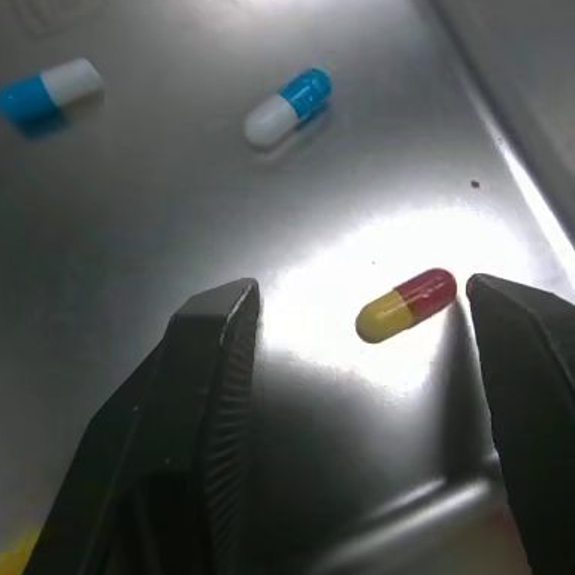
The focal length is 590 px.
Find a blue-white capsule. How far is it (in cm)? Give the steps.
Location: (287, 111)
Edge pixels: (248, 141), (329, 78)
Apparent size = √((329 − 248)² + (141 − 78)²) = 103 px
Real size ≈ 2.0 cm
Distance = focal length × real size ÷ apparent size = 590 × 2.0 ÷ 103 = 11.5 cm
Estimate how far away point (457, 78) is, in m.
0.118
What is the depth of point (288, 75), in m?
0.119
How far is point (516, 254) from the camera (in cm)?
10.8
